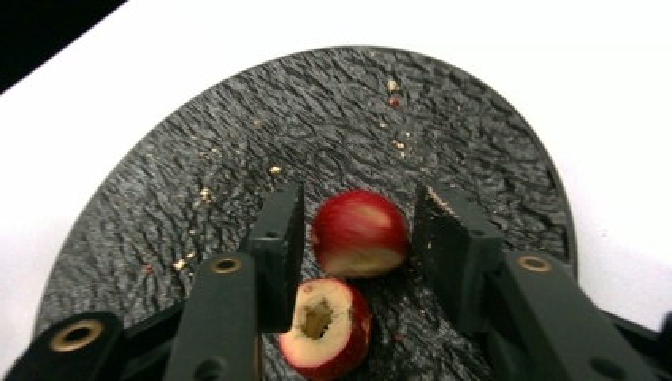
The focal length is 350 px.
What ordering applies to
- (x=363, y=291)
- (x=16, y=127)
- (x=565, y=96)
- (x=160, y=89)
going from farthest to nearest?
1. (x=16, y=127)
2. (x=160, y=89)
3. (x=565, y=96)
4. (x=363, y=291)

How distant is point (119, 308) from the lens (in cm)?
14.4

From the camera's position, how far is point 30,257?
205 millimetres

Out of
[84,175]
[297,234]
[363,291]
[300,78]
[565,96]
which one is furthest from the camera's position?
[84,175]

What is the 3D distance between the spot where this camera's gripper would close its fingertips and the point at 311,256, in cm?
2.5

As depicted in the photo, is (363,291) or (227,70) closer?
(363,291)

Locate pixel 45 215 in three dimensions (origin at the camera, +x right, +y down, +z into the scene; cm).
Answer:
(-19.2, 1.6, 22.6)

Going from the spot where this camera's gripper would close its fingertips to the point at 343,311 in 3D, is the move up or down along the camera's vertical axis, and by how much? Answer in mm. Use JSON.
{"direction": "down", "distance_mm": 28}

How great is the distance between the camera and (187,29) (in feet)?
1.074

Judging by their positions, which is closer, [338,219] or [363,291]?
[338,219]

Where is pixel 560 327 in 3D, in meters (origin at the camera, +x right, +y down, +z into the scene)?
(0.034, 0.020, 0.051)

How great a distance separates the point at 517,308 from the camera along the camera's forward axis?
59mm

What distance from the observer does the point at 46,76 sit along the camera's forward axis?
14.90 inches

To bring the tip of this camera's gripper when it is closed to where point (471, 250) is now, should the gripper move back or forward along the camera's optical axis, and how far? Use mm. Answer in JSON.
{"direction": "back", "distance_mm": 42}

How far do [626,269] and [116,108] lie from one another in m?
0.334

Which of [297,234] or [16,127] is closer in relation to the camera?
[297,234]

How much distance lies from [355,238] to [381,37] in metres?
0.173

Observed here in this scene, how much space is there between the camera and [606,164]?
0.129m

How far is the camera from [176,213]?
16.8cm

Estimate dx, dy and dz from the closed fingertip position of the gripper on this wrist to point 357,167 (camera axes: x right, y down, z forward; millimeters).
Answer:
(1, -16, 37)

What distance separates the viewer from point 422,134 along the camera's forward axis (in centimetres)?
14.4

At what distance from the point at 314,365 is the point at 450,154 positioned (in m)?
0.089

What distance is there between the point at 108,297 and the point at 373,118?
14.1 centimetres

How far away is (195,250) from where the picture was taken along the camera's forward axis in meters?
0.154

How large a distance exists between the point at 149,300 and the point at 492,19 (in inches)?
8.92

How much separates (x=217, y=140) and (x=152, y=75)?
0.159 metres

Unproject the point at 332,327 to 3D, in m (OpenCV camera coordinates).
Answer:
(-0.001, 0.039, 0.097)
